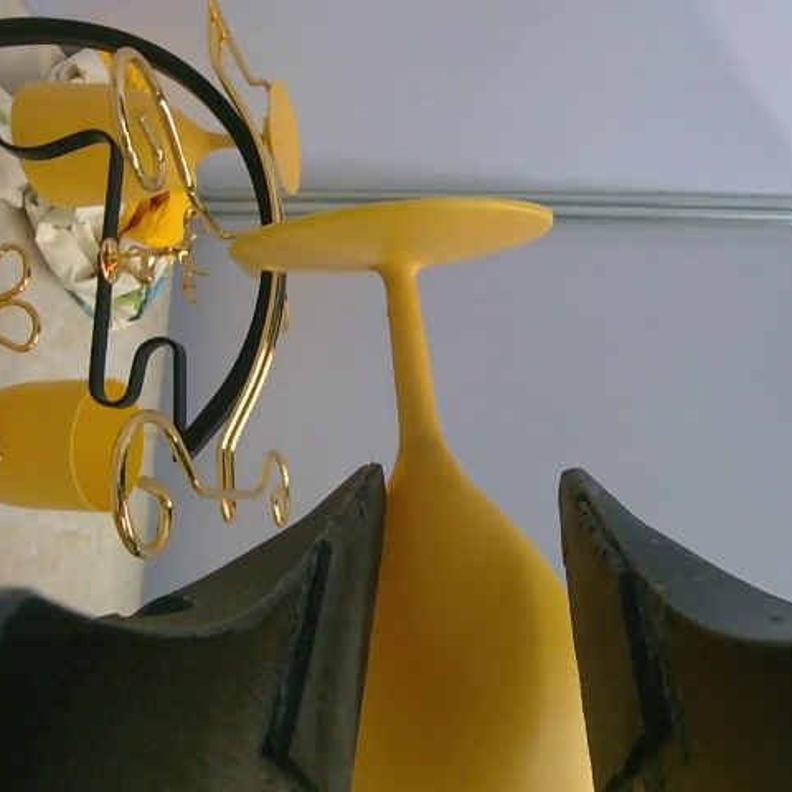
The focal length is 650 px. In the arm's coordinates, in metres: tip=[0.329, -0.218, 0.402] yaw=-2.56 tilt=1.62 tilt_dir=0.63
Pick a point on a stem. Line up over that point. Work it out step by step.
Stem: pixel (414, 386)
Where the gripper would land: (465, 480)
Offset right in the image ≈ -0.017 m
Offset up in the image ≈ -0.014 m, ignoring height (the point only appears above the landing spot because of the viewpoint)
Image right, in the arm's axes = (cos(yaw), sin(yaw)) = (cos(-2.56), sin(-2.56)) = (-0.836, -0.549)
Image up, in the arm's axes = (-sin(yaw), cos(yaw)) = (0.549, -0.836)
Move = offset right * image right + offset up * image up = -0.017 * (-0.836, -0.549) + (-0.014) * (0.549, -0.836) = (0.007, 0.021) m
Target = tip + move = (0.329, -0.218) + (0.007, 0.021) = (0.336, -0.197) m
Distance to move = sqrt(0.007^2 + 0.021^2) = 0.022 m
Lined up before the move (within 0.02 m)? 0.022 >= 0.02, so no
